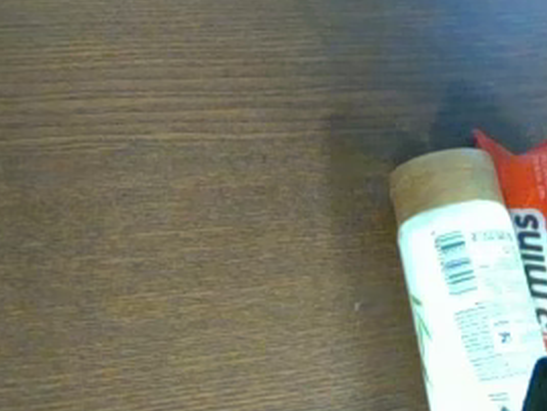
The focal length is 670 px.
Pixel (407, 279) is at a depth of 12.3 in.
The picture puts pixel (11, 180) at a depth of 12.1 in.
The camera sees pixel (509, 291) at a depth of 11.4 in.
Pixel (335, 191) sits 13.4 in from the camera.
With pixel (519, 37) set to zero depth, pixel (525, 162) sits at -2.4 in.
